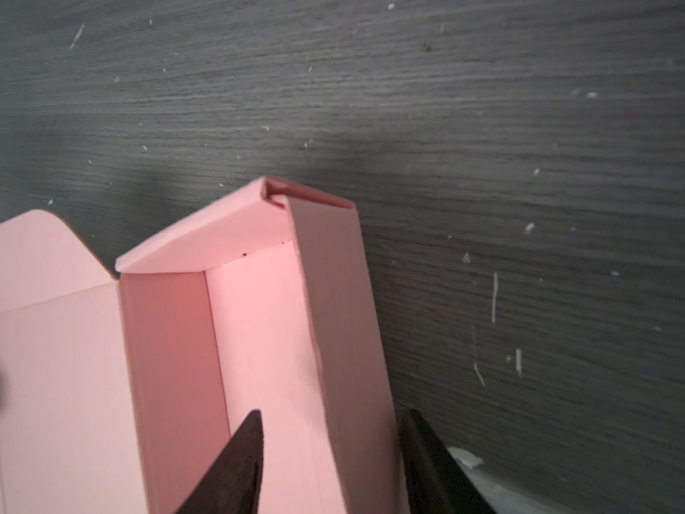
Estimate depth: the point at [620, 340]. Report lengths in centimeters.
around 9.1cm
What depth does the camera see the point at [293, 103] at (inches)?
around 5.3in
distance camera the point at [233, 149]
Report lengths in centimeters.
around 14.8cm
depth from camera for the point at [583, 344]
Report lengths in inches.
around 3.7in
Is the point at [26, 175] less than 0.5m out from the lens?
yes
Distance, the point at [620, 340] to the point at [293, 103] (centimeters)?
around 14.8cm
